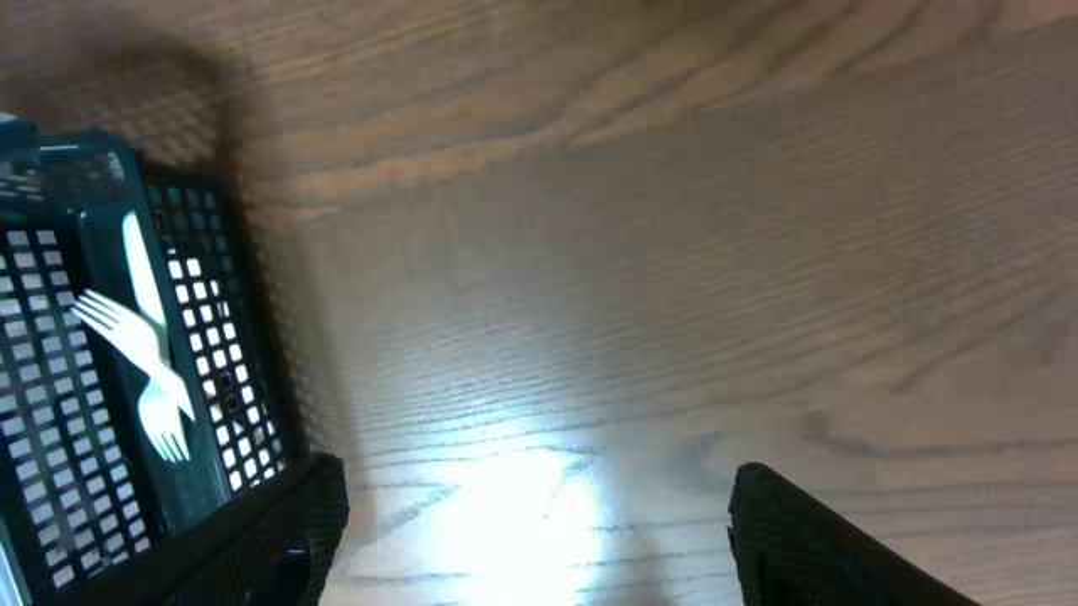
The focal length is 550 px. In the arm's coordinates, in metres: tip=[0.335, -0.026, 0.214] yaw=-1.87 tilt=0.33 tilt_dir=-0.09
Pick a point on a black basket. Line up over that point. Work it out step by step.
Black basket: at (95, 499)
Where the gripper would land: (563, 318)
Offset right in the picture ≈ -0.271 m
Offset up in the picture ≈ -0.106 m
Picture right, in the arm's axes = (cos(yaw), sin(yaw)) = (cos(-1.87), sin(-1.87)) = (-0.295, -0.956)
Picture up, in the arm's axes = (-sin(yaw), cos(yaw)) = (0.956, -0.295)
Move = offset right × picture right + offset up × picture up = -0.271 × (-0.295, -0.956) + (-0.106) × (0.956, -0.295) = (-0.021, 0.290) m
Target = tip + move = (0.335, -0.026) + (-0.021, 0.290) = (0.314, 0.264) m
Length of the move = √((-0.021)² + 0.290²) = 0.291 m
Lined up already (within 0.02 m)? 0.291 ≥ 0.02, so no
